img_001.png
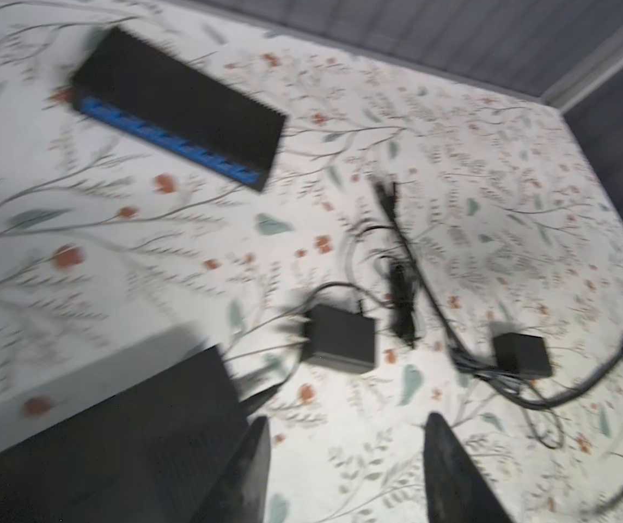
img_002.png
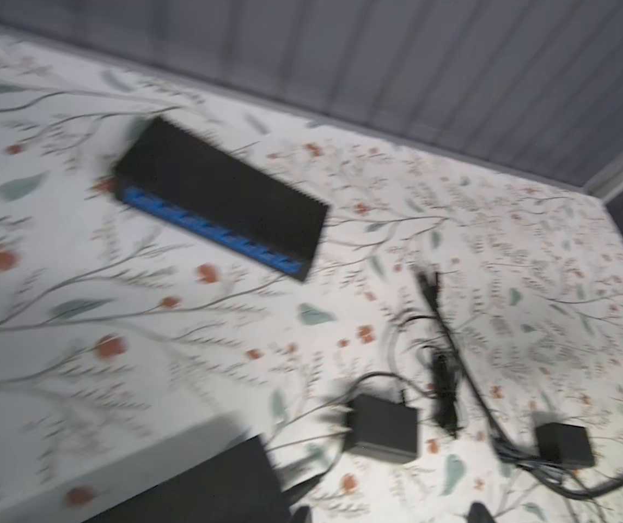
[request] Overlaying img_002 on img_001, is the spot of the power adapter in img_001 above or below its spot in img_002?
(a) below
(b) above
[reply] b
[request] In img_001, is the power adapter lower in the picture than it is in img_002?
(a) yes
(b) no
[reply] b
